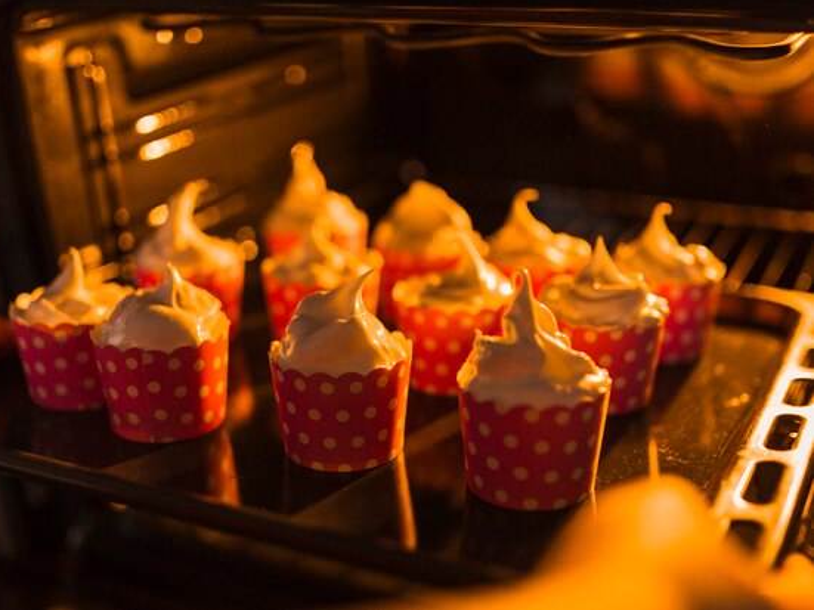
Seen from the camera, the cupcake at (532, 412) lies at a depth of 646 millimeters.
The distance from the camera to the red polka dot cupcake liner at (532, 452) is 655 millimeters.
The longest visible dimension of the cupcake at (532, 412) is 94 millimeters.
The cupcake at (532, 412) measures 57 millimeters across.
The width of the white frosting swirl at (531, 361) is 55 millimeters.
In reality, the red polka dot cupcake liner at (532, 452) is 53 millimeters wide.
